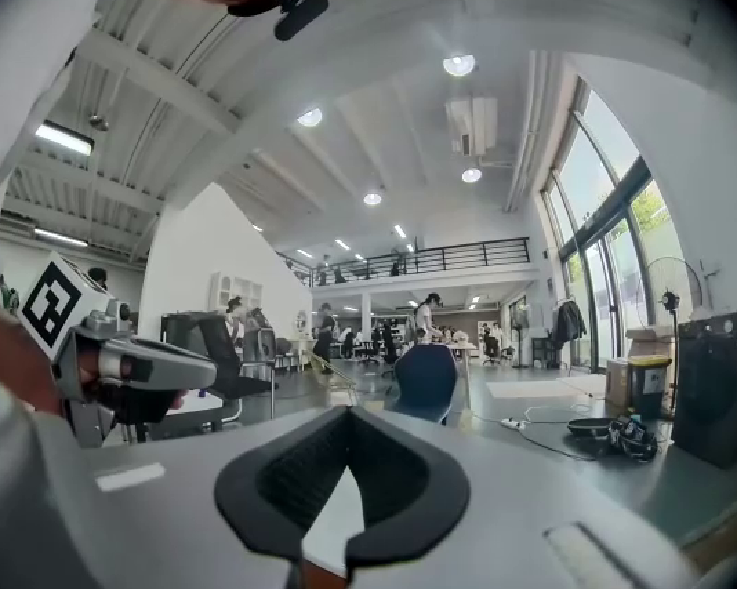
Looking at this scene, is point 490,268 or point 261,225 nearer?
point 490,268

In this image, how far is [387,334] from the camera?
4.255 meters

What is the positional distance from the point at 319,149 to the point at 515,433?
6.934 meters

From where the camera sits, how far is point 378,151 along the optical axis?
5.257 meters

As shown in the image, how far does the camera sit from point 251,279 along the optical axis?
387.4cm

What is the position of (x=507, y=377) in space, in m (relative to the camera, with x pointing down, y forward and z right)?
(1.647, 3.652, 2.844)

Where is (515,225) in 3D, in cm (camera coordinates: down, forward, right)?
(-213.5, 558.7, 453.1)

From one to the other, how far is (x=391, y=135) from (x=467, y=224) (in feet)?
11.407

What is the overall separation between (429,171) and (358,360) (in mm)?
6363

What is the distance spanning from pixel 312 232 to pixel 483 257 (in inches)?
242.94

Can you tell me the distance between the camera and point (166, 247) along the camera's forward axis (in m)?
2.273

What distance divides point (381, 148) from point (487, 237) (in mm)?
4058

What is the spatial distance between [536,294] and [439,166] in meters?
4.591

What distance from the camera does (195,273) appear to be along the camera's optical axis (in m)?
2.758

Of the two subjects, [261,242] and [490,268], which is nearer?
[261,242]

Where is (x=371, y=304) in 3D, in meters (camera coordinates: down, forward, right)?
(0.343, 7.420, 0.129)

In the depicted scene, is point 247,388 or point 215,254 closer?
point 247,388

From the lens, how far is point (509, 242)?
557.5cm

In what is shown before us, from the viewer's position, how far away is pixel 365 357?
665.1 centimetres

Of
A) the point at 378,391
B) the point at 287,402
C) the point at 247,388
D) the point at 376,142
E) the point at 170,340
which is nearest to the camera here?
the point at 247,388

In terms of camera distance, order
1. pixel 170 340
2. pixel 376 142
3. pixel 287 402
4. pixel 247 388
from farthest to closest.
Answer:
pixel 376 142
pixel 287 402
pixel 170 340
pixel 247 388

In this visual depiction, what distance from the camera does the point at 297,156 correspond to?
5236 millimetres

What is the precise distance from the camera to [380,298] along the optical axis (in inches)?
287.48
